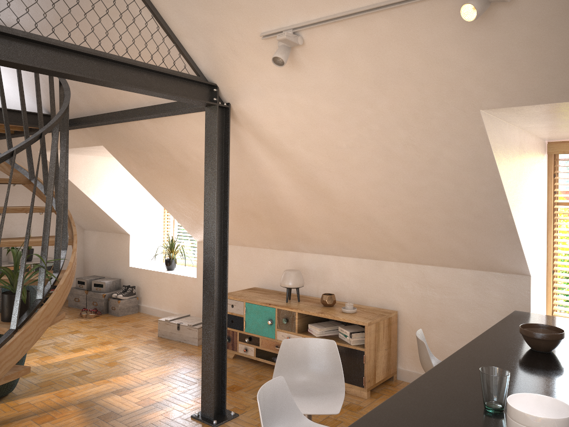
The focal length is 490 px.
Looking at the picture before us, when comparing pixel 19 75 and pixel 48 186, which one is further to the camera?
pixel 19 75

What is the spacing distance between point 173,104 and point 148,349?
2.79 metres

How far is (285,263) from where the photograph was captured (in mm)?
5398

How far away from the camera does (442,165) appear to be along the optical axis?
3320 millimetres

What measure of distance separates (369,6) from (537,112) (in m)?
1.18

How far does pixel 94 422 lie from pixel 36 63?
8.44ft

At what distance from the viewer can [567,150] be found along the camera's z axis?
13.8 feet

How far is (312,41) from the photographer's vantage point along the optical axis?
2.95 metres

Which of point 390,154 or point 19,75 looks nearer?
point 390,154

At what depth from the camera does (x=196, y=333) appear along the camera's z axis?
5.48m

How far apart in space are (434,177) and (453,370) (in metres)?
1.56

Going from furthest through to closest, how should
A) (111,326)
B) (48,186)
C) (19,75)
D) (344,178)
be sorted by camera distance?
(111,326), (19,75), (344,178), (48,186)

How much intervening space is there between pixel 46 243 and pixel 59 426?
4.69 feet

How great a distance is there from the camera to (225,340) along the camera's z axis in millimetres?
3741

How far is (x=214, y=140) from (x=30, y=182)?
1723 mm

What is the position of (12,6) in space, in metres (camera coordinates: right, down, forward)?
(-2.18, -1.49, 3.94)

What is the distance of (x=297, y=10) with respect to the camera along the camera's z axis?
282 cm

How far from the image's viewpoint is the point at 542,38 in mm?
2346

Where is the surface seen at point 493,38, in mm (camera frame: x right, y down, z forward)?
(1041, -766, 2450)

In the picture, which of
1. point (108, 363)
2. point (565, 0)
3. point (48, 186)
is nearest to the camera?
point (565, 0)

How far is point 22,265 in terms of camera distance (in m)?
2.92

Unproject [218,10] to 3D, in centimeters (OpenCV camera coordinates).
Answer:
(-41, -113, 306)

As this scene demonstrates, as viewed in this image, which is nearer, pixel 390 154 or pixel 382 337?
pixel 390 154
